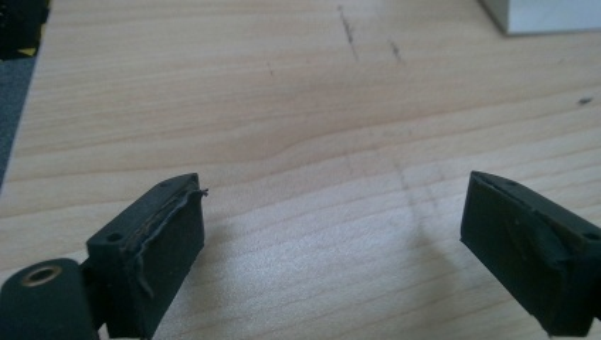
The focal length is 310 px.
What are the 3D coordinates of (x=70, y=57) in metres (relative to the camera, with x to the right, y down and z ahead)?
(-0.109, -0.054, 0.145)

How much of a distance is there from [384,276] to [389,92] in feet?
0.272

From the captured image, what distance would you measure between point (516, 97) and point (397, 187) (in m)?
0.081

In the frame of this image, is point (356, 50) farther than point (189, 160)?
Yes

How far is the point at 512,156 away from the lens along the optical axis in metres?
0.130

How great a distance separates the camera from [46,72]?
0.140m

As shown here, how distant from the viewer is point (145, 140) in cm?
12.6

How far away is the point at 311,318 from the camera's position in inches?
3.88

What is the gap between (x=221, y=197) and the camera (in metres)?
0.116

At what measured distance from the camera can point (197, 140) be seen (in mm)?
127

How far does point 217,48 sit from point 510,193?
13.7cm

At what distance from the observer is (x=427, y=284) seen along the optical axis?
0.344 feet

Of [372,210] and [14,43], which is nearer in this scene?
[372,210]

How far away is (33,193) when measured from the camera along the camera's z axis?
4.47 inches

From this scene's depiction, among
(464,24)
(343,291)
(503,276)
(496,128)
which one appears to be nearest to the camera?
(503,276)

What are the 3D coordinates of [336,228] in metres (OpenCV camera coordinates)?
(0.013, 0.021, 0.112)

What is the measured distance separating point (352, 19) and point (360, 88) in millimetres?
49
